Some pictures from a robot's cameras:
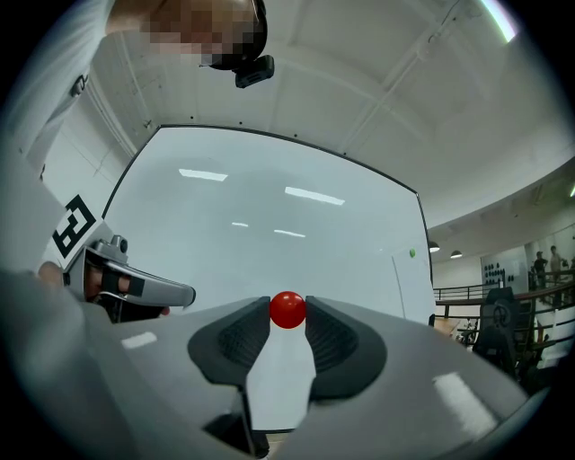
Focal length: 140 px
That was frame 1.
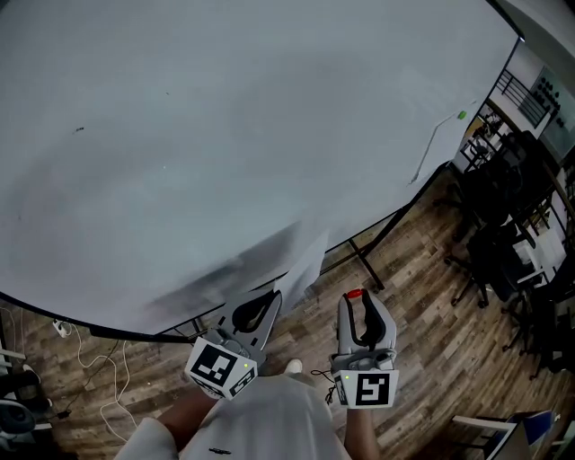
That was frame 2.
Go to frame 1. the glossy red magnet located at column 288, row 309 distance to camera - 0.105 metres
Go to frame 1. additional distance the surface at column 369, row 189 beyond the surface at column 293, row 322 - 0.317 metres
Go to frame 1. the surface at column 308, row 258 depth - 0.296 metres
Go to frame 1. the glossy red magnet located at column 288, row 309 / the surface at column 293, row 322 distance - 0.014 metres
